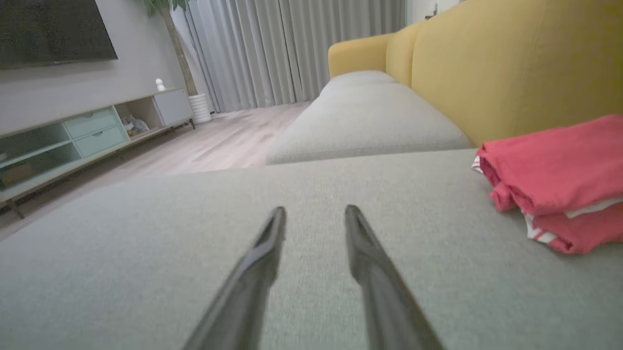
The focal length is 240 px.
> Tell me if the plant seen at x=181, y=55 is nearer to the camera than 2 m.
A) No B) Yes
A)
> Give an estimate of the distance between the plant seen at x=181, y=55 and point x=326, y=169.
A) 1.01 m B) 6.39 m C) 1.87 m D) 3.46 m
D)
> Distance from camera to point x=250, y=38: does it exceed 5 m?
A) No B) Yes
A)
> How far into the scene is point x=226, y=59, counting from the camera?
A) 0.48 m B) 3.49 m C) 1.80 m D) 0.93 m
B)
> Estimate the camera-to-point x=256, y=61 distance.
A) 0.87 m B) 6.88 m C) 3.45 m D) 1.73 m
C)
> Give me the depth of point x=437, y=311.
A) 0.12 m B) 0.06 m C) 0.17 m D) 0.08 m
C)
